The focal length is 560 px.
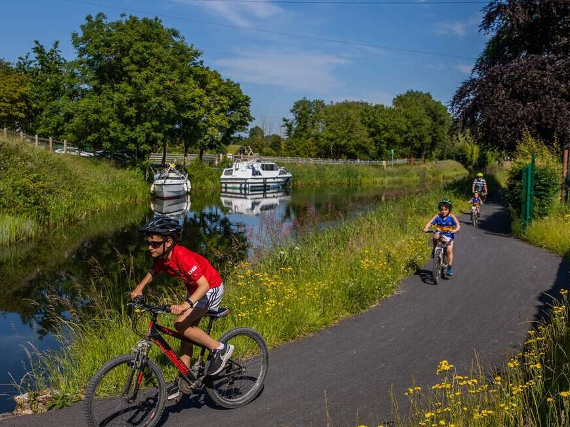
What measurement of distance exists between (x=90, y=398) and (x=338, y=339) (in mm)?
4094

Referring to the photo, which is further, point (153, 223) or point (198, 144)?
point (198, 144)

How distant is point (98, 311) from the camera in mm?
10629

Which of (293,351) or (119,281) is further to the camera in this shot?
(119,281)

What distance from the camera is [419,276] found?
12.0m

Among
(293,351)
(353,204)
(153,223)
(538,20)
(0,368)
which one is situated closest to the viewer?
(153,223)

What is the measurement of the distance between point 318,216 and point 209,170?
32.0 m

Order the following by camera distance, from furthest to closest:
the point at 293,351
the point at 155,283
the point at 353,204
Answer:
the point at 353,204 → the point at 155,283 → the point at 293,351

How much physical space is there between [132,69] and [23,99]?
17086mm

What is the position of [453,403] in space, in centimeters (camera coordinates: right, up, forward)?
(129, -147, 440)

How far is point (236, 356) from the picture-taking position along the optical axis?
5.68 meters

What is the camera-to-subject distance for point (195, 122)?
162ft

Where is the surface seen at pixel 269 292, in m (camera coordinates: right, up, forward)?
(-0.27, -1.30, 9.24)

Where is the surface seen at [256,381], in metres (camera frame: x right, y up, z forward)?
(-0.30, -1.74, 5.76)

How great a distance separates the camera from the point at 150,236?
4.83 metres

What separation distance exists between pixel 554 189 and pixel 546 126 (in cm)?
646

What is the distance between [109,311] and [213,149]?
4671 centimetres

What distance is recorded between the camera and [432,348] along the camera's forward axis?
725 centimetres

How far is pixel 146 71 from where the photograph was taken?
42904 mm

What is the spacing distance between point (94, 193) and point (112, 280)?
19.7 metres

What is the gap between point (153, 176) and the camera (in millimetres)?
43647

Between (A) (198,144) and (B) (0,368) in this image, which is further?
(A) (198,144)

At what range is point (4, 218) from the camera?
20.4 metres
